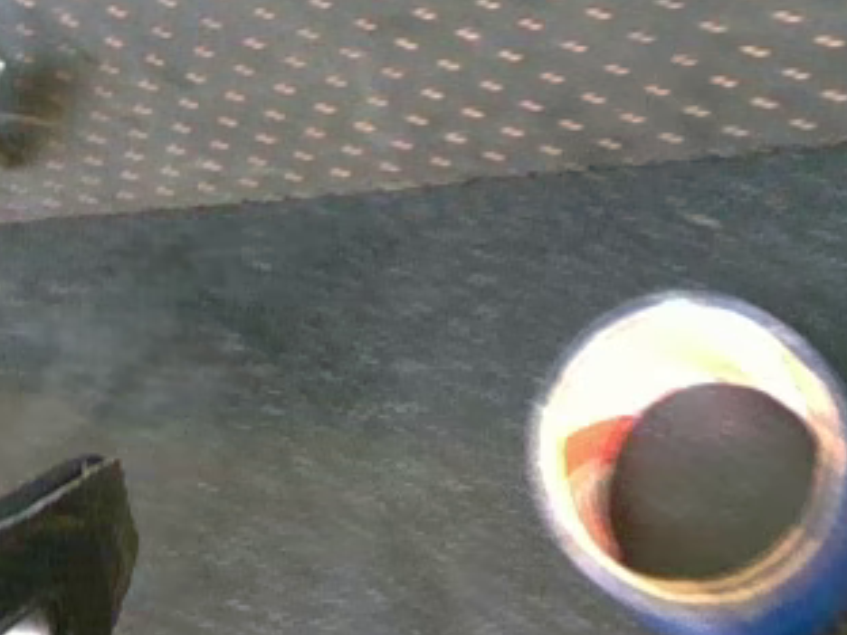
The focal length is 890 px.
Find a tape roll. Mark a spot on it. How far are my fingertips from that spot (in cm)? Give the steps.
Where the fingertips would meet: at (543, 469), depth ≈ 9.9 cm
Tape roll: at (674, 340), depth ≈ 28.6 cm
Ahead = object depth − fingertip depth = 28.6 − 9.9 = 18.7 cm
Right of the fingertips ≈ 4.3 cm
Down from the fingertips ≈ 1.6 cm
Total distance = √(ahead² + right² + down²) = √(18.7² + 4.3² + 1.6²) = 19.3 cm
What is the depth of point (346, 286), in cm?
39.1
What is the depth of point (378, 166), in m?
0.41
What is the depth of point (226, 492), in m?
0.35
